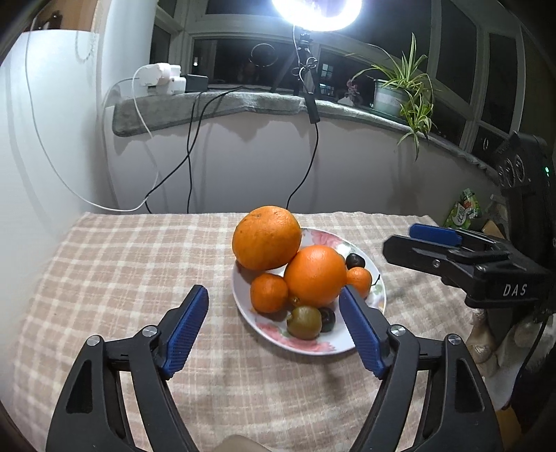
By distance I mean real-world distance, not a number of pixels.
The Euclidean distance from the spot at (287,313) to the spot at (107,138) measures 0.530 m.
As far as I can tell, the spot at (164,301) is 0.215 m from the camera.
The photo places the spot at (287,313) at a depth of 0.219 m.
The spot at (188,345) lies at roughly 0.078 m from the camera.
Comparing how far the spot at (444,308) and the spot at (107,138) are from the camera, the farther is the spot at (107,138).
